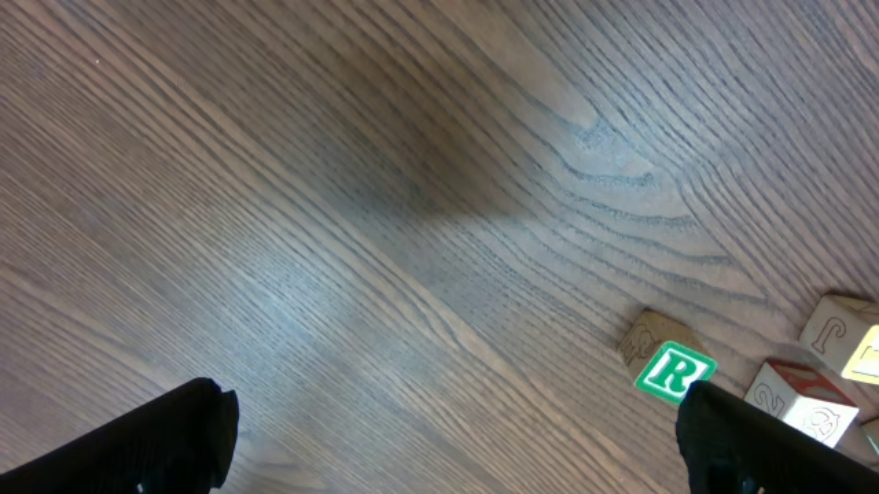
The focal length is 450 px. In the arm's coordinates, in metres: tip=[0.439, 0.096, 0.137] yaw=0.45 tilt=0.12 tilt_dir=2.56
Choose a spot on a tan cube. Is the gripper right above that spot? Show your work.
Tan cube: at (841, 334)
Spot straight below the gripper: (456, 219)
Error right in the image ≈ 0.186 m
Error up in the image ≈ -0.044 m
Image right, in the arm's axes = (cos(yaw), sin(yaw)) = (cos(0.45), sin(0.45)) = (0.900, 0.435)
Image up, in the arm's axes = (-sin(yaw), cos(yaw)) = (-0.435, 0.900)
Move = error right × image right + error up × image up = 0.186 × (0.900, 0.435) + (-0.044) × (-0.435, 0.900) = (0.187, 0.041) m
Target = tip + move = (0.439, 0.096) + (0.187, 0.041) = (0.626, 0.137) m
Length of the move = √(0.187² + 0.041²) = 0.191 m
Lined up (within 0.02 m)? 0.191 ≥ 0.02, so no
